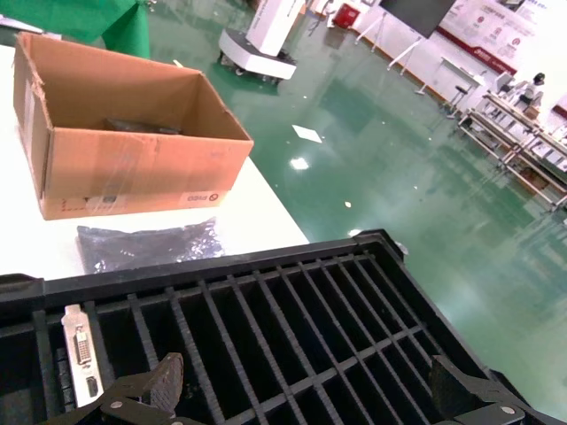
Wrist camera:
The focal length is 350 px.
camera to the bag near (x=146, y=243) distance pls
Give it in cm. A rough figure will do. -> It's 56 cm away.
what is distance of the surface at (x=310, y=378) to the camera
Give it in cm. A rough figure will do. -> I'd say 38 cm.
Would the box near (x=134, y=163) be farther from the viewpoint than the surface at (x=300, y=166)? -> no
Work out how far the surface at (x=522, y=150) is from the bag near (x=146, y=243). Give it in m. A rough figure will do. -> It comes to 6.71 m.
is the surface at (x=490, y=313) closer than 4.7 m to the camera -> yes
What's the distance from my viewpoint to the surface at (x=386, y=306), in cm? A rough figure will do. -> 53 cm.
